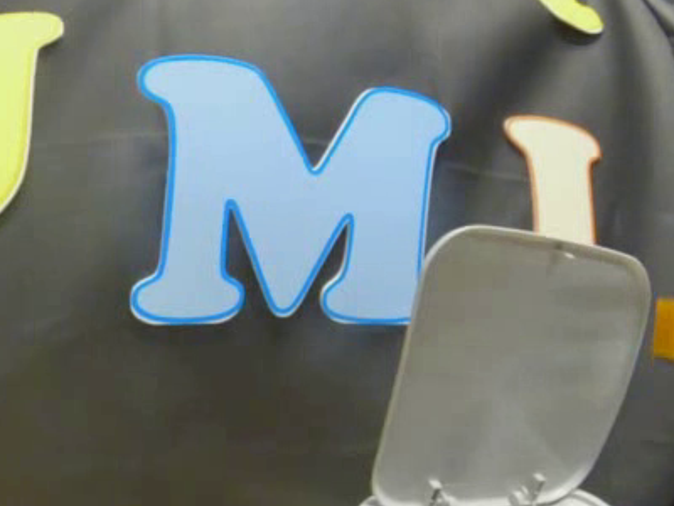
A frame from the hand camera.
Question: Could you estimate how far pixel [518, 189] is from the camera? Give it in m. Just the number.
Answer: 0.757

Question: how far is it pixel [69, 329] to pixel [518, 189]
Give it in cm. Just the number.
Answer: 63.7

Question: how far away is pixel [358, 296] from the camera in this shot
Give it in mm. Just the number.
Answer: 647

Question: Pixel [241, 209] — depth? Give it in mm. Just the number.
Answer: 601

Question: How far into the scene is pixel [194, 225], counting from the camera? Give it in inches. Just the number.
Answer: 22.9

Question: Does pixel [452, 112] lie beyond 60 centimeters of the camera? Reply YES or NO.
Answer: YES

